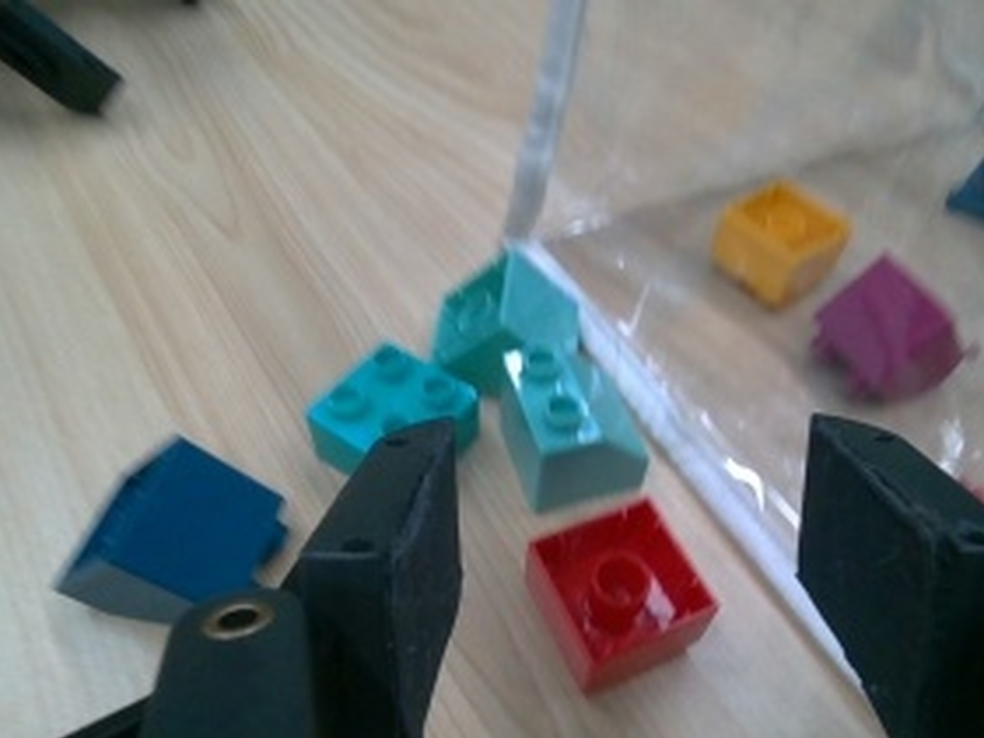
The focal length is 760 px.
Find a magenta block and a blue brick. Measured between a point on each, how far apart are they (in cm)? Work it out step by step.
Magenta block: at (887, 337), depth ≈ 22.4 cm
Blue brick: at (397, 393), depth ≈ 19.5 cm
Difference in the image plane ≈ 13.9 cm
Depth difference = 22.4 - 19.5 = 2.9 cm
Total distance = √(difference in the image plane² + depth difference²) = √(13.9² + 2.9²) = 14.2 cm
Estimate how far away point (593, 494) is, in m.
0.20
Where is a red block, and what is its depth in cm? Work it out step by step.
Location: (618, 592)
Edges: (583, 523), (657, 662)
Size in the image = √((657 - 583)² + (662 - 523)²) = 157 px
Real size ≈ 3.5 cm
Depth = focal length × real size / size in the image = 760 × 3.5 / 157 = 16.9 cm
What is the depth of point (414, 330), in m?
0.24
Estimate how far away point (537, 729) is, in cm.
16.7
